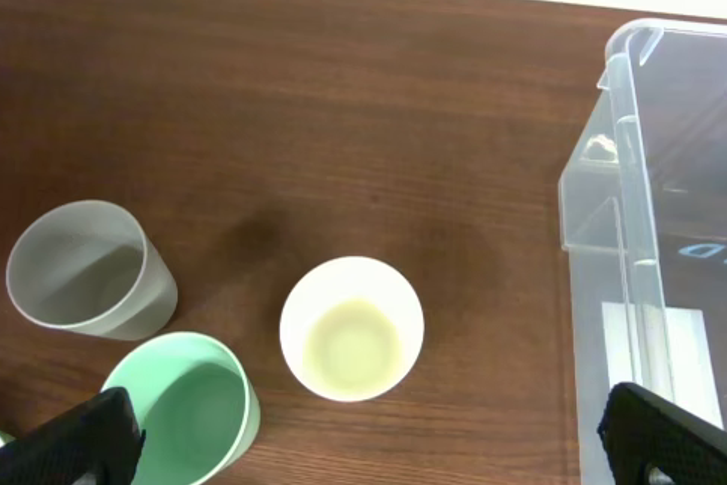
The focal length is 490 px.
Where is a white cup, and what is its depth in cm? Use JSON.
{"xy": [92, 285], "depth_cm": 34.0}
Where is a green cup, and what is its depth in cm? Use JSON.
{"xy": [182, 378], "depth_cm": 30.7}
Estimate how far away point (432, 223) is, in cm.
38.2
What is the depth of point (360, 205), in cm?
38.8
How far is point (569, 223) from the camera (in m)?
0.358
